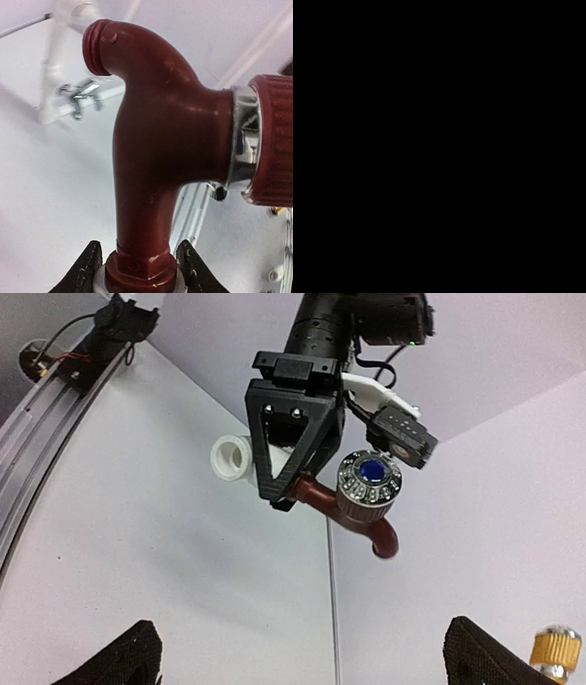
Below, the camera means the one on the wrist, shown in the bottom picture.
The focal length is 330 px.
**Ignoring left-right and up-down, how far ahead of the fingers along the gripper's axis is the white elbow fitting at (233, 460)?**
0.150 m.

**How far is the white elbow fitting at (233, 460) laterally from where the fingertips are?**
Left by 0.051 m.

